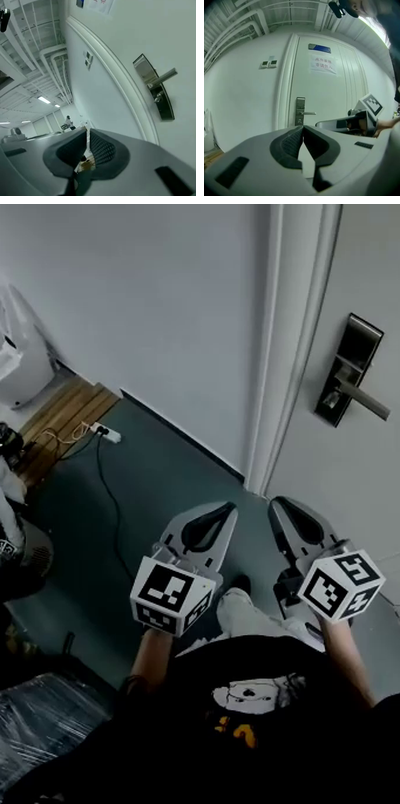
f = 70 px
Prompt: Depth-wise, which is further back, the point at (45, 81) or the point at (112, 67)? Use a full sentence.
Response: From the camera's viewpoint, the farther of the point at (45, 81) and the point at (112, 67) is the point at (45, 81).

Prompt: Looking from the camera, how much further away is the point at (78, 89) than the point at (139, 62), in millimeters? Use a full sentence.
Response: Along the optical axis, the point at (78, 89) is offset behind the point at (139, 62) by 1426 mm.

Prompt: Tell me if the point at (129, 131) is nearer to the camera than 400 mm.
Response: nope

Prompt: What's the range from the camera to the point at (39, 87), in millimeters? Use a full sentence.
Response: The camera sees the point at (39, 87) at a depth of 1881 mm.

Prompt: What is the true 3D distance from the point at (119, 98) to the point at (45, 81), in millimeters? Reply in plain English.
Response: Straight-line distance, the point at (119, 98) to the point at (45, 81): 2381 mm.

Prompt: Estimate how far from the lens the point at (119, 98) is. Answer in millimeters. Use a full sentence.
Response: From the look of it, the point at (119, 98) is 544 mm from the camera.

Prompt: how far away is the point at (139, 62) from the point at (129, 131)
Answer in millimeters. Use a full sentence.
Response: The 3D distance between the point at (129, 131) and the point at (139, 62) comes to 575 mm.

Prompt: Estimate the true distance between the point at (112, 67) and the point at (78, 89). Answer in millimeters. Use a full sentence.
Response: A string stretched from the point at (112, 67) to the point at (78, 89) would measure 1415 mm.

